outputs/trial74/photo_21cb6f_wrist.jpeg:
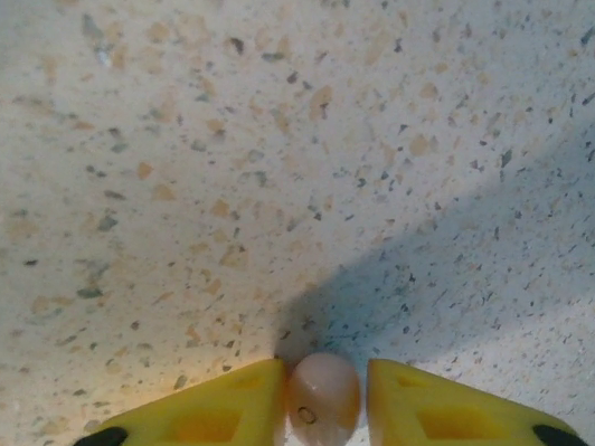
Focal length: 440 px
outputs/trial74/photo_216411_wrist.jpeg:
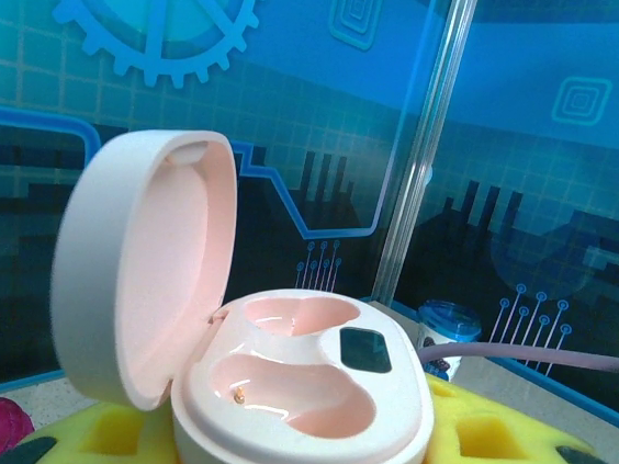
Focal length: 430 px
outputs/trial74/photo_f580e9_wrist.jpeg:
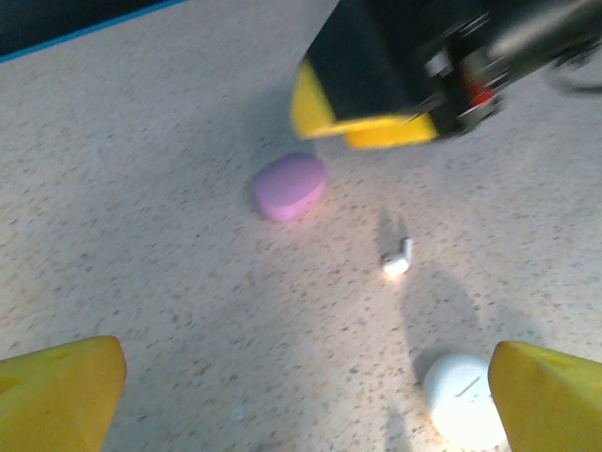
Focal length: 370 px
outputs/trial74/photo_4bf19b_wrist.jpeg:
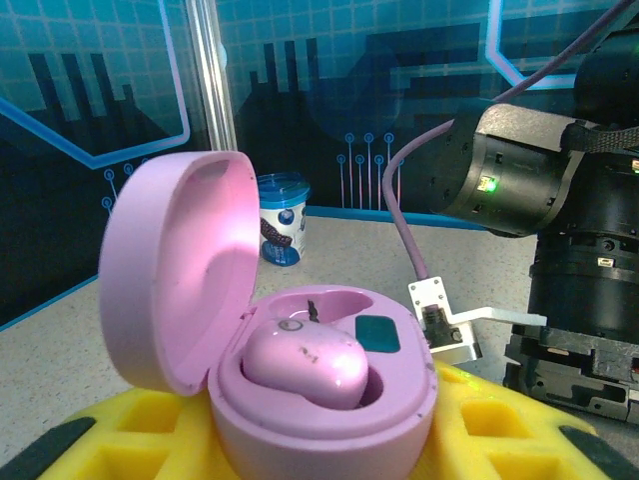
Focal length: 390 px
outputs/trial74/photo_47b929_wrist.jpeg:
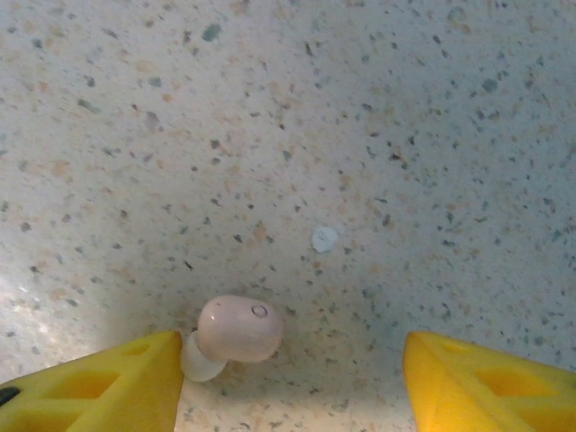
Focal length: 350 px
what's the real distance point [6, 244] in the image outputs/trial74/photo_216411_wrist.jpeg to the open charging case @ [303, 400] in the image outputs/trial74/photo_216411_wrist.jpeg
0.49 m
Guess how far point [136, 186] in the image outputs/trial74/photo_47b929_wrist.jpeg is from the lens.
0.09 m
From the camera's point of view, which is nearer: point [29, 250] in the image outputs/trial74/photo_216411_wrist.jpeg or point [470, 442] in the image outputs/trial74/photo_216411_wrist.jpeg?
point [470, 442] in the image outputs/trial74/photo_216411_wrist.jpeg
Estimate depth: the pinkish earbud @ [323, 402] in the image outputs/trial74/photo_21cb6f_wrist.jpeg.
0.09 m
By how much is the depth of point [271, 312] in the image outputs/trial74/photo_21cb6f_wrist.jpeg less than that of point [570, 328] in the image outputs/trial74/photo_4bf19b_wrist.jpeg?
0.12 m
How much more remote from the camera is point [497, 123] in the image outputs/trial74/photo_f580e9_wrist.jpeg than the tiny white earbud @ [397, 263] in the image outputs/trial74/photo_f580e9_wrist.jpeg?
0.10 m
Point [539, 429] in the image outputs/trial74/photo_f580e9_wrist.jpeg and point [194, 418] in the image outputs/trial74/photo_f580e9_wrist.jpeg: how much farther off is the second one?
0.13 m
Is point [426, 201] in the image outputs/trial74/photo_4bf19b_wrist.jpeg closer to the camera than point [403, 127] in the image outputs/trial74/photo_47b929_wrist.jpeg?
no
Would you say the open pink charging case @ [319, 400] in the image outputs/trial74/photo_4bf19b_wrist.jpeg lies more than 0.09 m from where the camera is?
no
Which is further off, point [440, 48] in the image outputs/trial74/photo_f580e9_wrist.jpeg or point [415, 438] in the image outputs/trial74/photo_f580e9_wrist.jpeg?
point [415, 438] in the image outputs/trial74/photo_f580e9_wrist.jpeg
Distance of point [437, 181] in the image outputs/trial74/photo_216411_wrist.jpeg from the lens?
0.92 m
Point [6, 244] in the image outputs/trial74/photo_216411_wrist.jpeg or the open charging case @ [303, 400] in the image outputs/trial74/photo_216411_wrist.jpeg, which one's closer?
the open charging case @ [303, 400] in the image outputs/trial74/photo_216411_wrist.jpeg
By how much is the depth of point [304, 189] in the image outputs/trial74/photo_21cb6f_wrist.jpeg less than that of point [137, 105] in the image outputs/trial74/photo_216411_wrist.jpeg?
0.42 m
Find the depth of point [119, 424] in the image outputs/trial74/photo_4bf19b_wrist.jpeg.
0.07 m
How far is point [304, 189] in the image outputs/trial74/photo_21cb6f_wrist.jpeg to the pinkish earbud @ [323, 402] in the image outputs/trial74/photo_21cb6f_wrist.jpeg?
0.04 m
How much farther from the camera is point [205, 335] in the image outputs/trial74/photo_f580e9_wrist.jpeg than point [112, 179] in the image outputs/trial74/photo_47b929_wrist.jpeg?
0.14 m
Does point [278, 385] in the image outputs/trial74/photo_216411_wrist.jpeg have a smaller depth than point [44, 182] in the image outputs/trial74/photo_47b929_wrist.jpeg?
yes
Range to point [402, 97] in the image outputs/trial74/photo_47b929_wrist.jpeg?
0.10 m
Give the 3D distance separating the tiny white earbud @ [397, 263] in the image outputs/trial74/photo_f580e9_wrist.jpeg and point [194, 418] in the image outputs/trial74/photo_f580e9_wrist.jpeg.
0.16 m
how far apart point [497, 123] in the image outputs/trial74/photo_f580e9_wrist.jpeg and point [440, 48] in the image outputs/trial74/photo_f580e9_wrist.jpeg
0.24 m
